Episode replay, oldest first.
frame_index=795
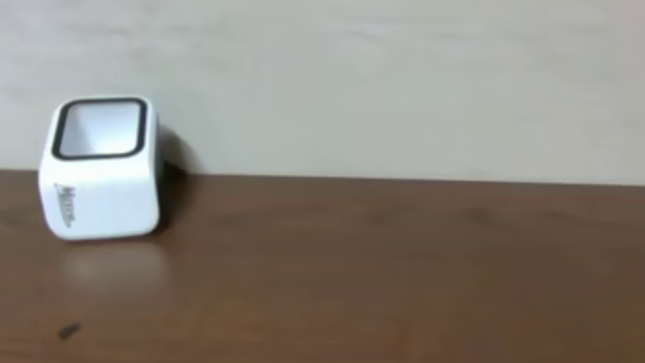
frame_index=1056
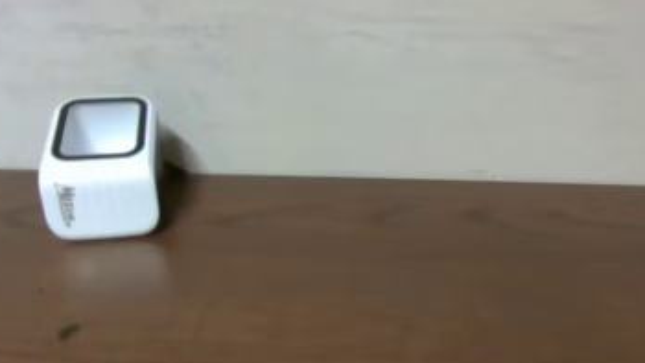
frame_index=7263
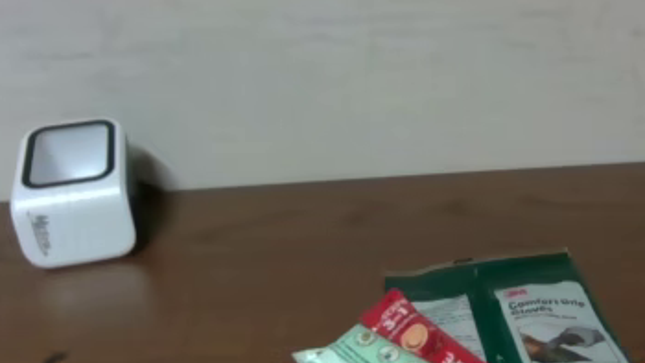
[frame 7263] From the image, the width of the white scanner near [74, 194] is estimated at 9.1 cm.
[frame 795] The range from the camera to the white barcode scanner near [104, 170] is 46.8 cm.
